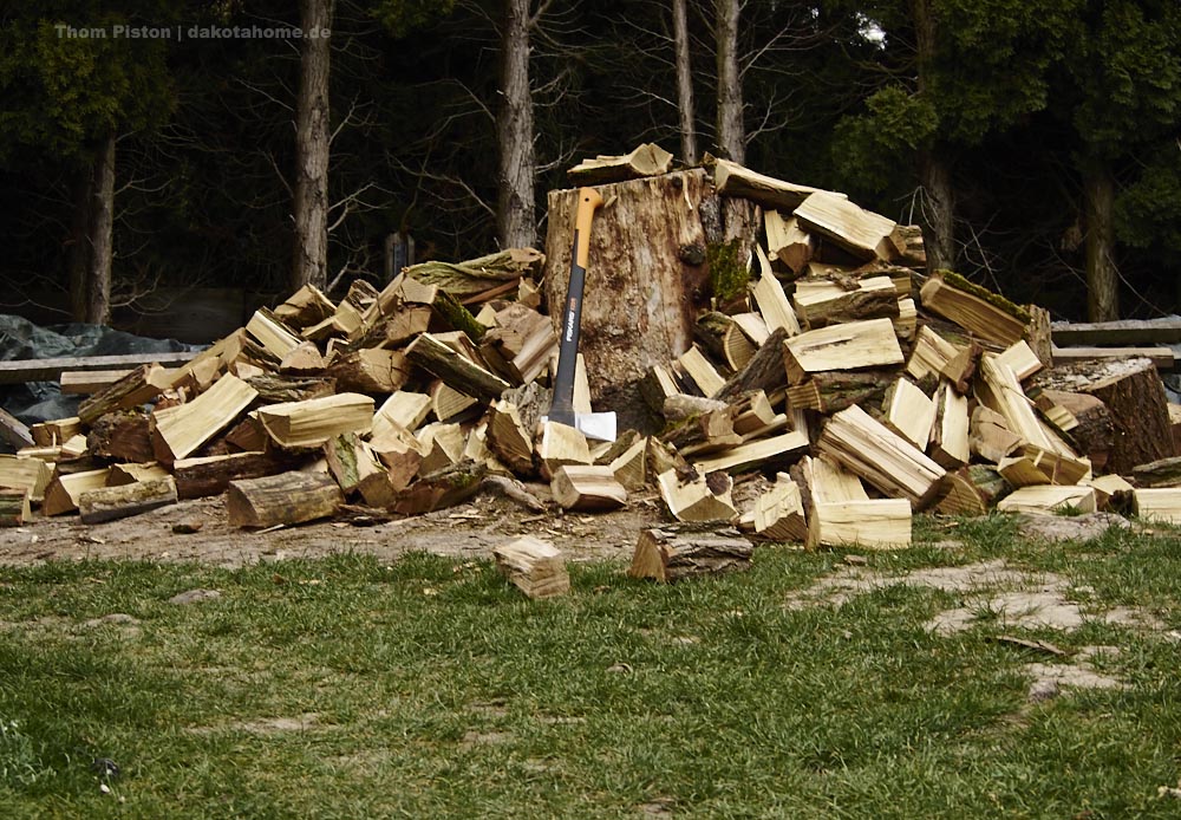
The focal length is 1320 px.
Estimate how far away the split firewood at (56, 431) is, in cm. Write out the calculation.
Opposite edges: (32, 436), (82, 428)
Physical size ≈ 35.6 cm
Size in the image = √((82 - 32)² + (436 - 428)²) = 51 px
Distance from the camera = focal length × physical size / size in the image = 1320 × 35.6 / 51 = 921.4 cm
